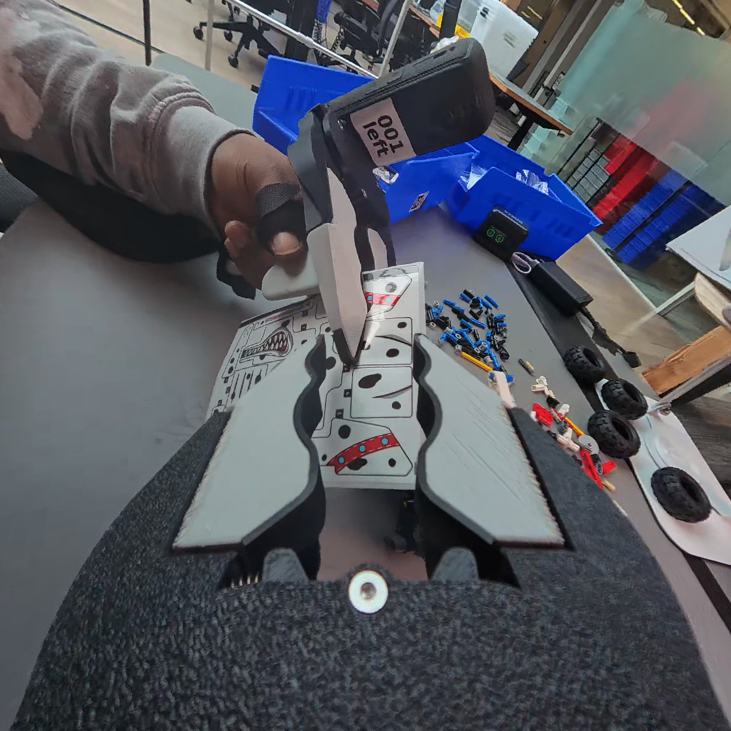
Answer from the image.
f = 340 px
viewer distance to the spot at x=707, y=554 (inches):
13
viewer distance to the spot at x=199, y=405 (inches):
9
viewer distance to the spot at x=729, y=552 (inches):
14
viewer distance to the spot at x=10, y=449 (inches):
7
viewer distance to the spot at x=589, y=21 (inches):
181
